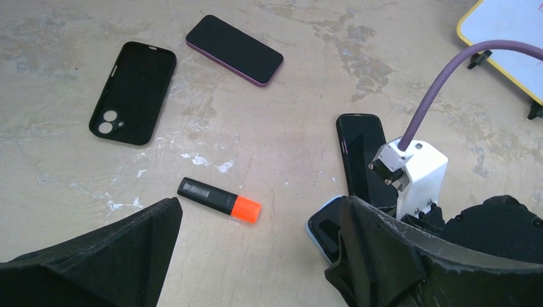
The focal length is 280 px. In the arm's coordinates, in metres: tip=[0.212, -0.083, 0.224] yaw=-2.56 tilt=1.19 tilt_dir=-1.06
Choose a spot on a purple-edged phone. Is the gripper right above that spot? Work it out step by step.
Purple-edged phone: at (234, 48)
Where the gripper would land: (236, 234)
Offset right in the picture ≈ -0.020 m
Offset up in the picture ≈ 0.278 m
Picture right, in the arm's axes = (cos(yaw), sin(yaw)) = (cos(-2.56), sin(-2.56)) = (-0.836, -0.549)
Picture up, in the arm's axes = (-sin(yaw), cos(yaw)) = (0.549, -0.836)
Move = offset right · picture right + offset up · picture up = -0.020 · (-0.836, -0.549) + 0.278 · (0.549, -0.836) = (0.169, -0.221) m
New position = tip + move = (0.212, -0.083) + (0.169, -0.221) = (0.381, -0.304) m
Distance to move = √(0.169² + (-0.221)²) = 0.278 m
Lined up (within 0.02 m)? 0.278 ≥ 0.02, so no
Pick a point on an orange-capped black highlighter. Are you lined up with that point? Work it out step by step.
Orange-capped black highlighter: at (220, 200)
Where the gripper would land: (236, 234)
Offset right in the picture ≈ -0.023 m
Offset up in the picture ≈ 0.039 m
Picture right, in the arm's axes = (cos(yaw), sin(yaw)) = (cos(-2.56), sin(-2.56)) = (-0.836, -0.549)
Picture up, in the arm's axes = (-sin(yaw), cos(yaw)) = (0.549, -0.836)
Move = offset right · picture right + offset up · picture up = -0.023 · (-0.836, -0.549) + 0.039 · (0.549, -0.836) = (0.041, -0.020) m
New position = tip + move = (0.212, -0.083) + (0.041, -0.020) = (0.253, -0.103) m
Distance to move = √(0.041² + (-0.020)²) = 0.046 m
Lined up (within 0.02 m)? 0.046 ≥ 0.02, so no
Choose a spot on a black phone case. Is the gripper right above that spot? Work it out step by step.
Black phone case: at (134, 93)
Where the gripper would land: (236, 234)
Offset right in the picture ≈ -0.151 m
Offset up in the picture ≈ 0.180 m
Picture right, in the arm's axes = (cos(yaw), sin(yaw)) = (cos(-2.56), sin(-2.56)) = (-0.836, -0.549)
Picture up, in the arm's axes = (-sin(yaw), cos(yaw)) = (0.549, -0.836)
Move = offset right · picture right + offset up · picture up = -0.151 · (-0.836, -0.549) + 0.180 · (0.549, -0.836) = (0.225, -0.068) m
New position = tip + move = (0.212, -0.083) + (0.225, -0.068) = (0.437, -0.151) m
Distance to move = √(0.225² + (-0.068)²) = 0.235 m
Lined up (within 0.02 m)? 0.235 ≥ 0.02, so no
